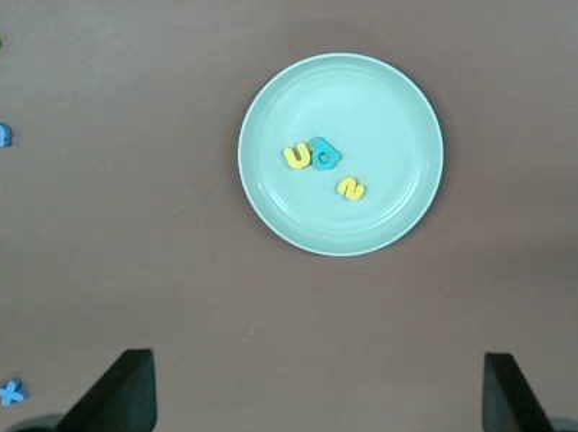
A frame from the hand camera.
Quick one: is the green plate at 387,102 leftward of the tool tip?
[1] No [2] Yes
[1]

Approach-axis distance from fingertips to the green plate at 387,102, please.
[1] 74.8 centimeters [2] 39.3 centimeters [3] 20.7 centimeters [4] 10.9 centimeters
[2]

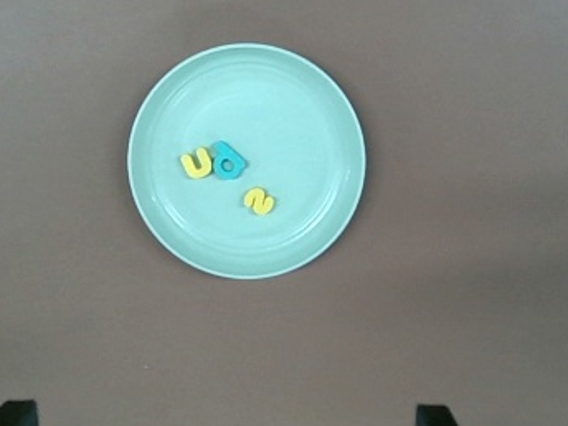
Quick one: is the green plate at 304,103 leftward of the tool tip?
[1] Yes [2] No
[2]

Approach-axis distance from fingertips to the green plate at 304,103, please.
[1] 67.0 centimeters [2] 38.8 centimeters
[2]

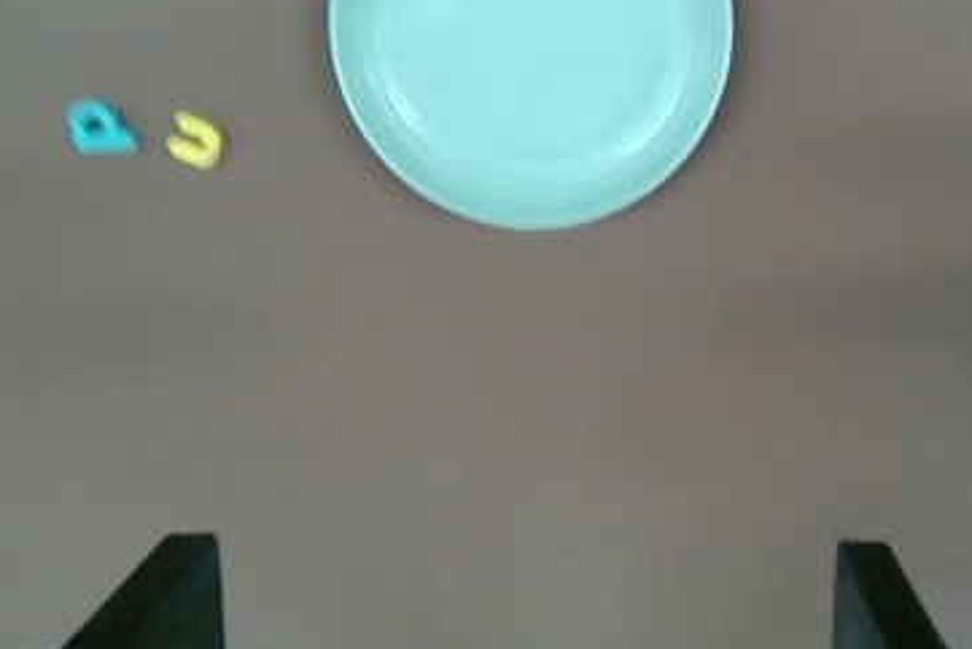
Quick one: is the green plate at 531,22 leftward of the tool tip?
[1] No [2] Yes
[2]

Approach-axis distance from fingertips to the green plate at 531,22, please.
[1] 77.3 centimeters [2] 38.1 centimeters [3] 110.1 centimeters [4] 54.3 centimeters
[2]

